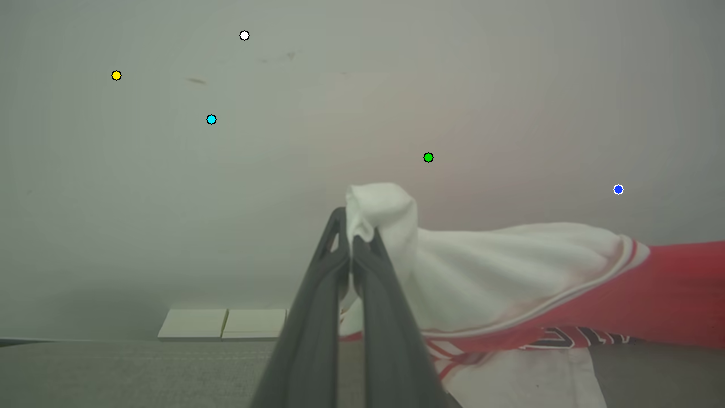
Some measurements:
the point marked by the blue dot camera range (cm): 30.7
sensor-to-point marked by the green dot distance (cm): 28.7
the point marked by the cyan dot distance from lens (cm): 25.9
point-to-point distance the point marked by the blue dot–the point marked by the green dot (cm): 22.7
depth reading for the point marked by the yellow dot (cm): 24.3
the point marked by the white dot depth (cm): 22.8
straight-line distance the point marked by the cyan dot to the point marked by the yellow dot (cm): 9.1
